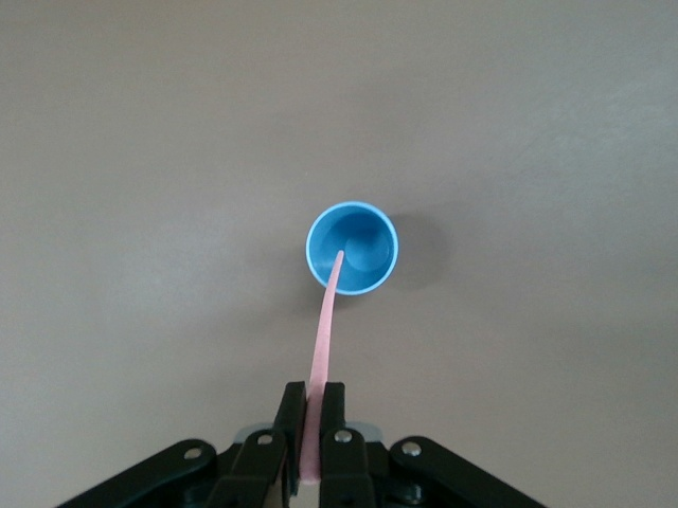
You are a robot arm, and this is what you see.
1. Where in the image do you see the blue cup, and how far from the camera (in cm)?
(354, 249), 42.2 cm
